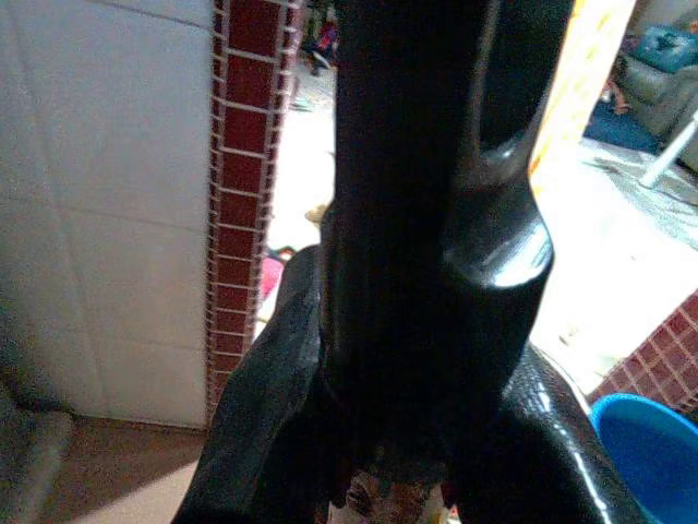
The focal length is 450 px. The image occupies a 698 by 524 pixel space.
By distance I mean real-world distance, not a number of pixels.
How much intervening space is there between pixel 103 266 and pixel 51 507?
0.467 meters

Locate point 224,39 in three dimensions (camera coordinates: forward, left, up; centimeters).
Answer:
(41.4, 12.0, 20.9)

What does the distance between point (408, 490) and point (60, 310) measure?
2.415 feet

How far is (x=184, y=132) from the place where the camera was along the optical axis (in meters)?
0.476

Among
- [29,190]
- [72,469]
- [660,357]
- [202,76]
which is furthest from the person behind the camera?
[660,357]

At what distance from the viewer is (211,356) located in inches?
28.33

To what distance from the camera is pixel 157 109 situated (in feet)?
1.504

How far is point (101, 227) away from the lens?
1.826ft

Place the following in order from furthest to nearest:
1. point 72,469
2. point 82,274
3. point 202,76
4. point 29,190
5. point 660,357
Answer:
point 660,357
point 72,469
point 82,274
point 29,190
point 202,76

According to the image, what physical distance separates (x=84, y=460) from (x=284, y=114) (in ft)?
2.452

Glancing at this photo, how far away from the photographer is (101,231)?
562 mm

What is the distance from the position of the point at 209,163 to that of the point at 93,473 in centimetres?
65.0

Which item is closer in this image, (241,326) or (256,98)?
(256,98)

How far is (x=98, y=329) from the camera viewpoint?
2.243 feet

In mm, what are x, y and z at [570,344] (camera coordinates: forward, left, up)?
(1253, -622, -235)

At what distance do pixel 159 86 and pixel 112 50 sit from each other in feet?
0.161

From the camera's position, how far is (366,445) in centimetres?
6.2

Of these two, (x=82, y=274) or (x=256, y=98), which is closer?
(x=256, y=98)

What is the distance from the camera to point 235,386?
0.062m

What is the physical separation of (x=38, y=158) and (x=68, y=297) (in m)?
0.228

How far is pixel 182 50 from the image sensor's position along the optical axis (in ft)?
1.384

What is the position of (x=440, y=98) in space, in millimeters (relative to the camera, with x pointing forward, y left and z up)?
(46, -9, 17)
